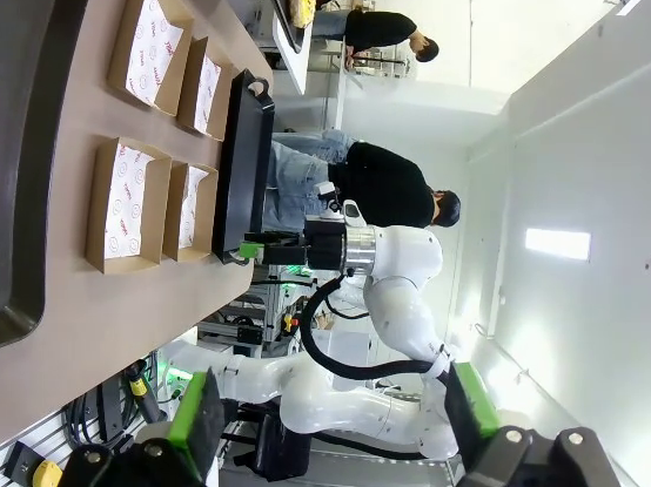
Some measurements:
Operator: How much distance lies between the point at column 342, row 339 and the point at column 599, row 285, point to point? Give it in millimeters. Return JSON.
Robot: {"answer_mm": 1813}
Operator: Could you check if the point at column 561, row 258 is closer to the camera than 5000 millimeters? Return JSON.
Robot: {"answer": true}
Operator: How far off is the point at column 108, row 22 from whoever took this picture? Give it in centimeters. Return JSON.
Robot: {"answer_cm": 36.5}
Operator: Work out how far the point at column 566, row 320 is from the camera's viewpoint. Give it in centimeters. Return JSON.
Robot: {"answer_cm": 277.7}
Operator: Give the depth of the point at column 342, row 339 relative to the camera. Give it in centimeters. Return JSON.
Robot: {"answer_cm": 291.8}
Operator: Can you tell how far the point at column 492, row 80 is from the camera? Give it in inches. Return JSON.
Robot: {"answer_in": 176.4}
